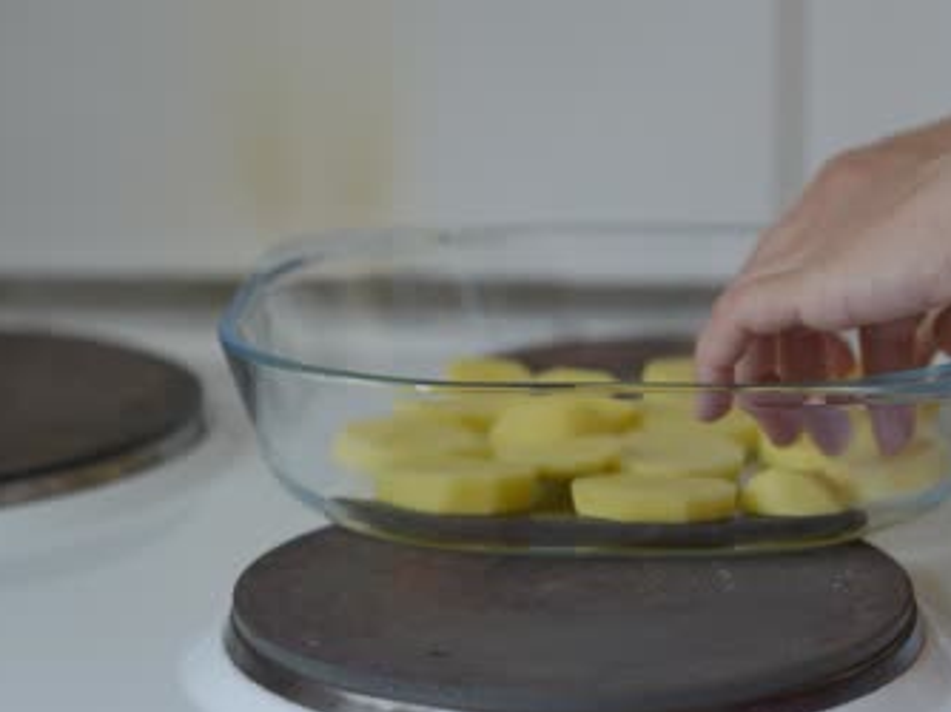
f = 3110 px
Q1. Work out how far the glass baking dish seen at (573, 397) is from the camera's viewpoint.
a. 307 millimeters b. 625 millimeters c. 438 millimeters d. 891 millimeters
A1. d

